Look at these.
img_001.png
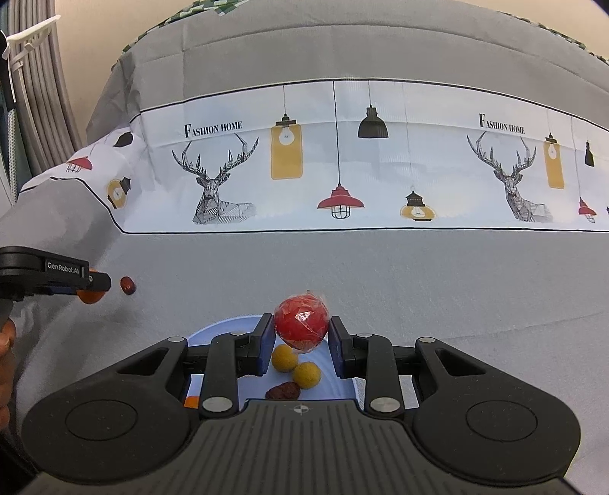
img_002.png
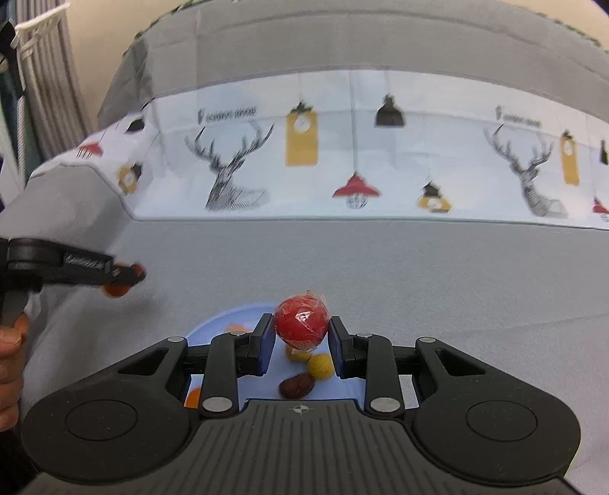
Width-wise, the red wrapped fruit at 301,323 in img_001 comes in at 1.1 inches.
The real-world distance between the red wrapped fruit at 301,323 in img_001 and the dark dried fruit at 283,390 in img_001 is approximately 5.5 inches.
